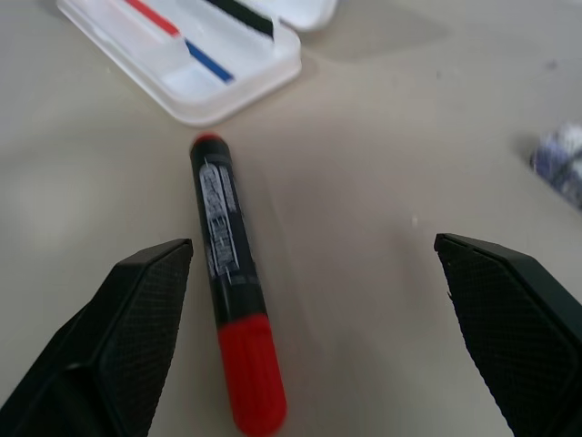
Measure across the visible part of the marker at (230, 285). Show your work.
True span ≈ 1.7 cm
Edges: (211, 290), (258, 280)
Span in pixels = sqrt((258 - 211)^2 + (290 - 280)^2) = 48 px
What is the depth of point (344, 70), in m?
0.214
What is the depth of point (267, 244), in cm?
15.2
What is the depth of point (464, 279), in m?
0.088
